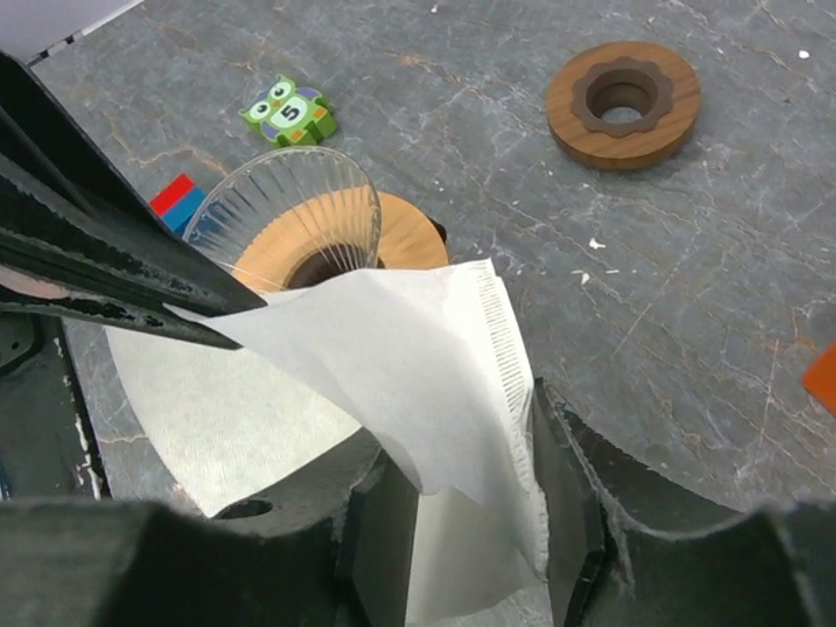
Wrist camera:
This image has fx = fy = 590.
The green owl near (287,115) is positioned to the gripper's left.
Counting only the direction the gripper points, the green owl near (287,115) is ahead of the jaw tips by 13 inches.
